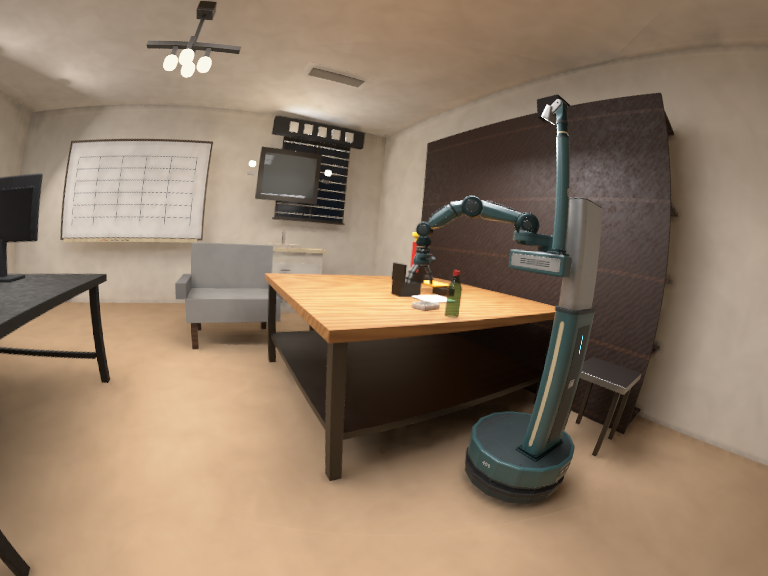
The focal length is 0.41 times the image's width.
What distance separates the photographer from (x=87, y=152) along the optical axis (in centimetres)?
265.1

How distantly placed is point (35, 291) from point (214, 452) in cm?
127.2

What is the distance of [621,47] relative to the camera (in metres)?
1.511

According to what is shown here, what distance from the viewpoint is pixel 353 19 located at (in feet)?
6.423

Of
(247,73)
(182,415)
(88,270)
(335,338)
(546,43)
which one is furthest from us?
(88,270)

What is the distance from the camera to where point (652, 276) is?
4.825 ft

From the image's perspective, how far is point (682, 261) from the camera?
5.004 feet

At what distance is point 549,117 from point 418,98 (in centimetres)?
308.6

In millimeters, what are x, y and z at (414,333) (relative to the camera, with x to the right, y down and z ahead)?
(125, 186, 1270)

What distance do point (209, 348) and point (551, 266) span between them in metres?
2.791

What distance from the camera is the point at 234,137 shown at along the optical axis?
3983mm

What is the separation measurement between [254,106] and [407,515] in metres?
4.994

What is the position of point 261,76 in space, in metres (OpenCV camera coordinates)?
(-1.459, -2.519, 2.945)

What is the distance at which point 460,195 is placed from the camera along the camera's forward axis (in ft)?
10.045

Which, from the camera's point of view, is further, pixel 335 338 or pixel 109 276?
pixel 109 276

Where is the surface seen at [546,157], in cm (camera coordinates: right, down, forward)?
(131.3, -105.4, 214.8)

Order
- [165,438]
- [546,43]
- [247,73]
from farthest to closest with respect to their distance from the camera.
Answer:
[247,73] → [546,43] → [165,438]

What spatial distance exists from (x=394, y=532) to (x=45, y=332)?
3.824 metres

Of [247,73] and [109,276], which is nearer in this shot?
[247,73]

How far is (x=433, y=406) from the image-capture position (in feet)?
5.062

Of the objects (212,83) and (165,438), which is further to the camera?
(212,83)

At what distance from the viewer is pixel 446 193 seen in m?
3.250

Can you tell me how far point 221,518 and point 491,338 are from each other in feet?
8.150
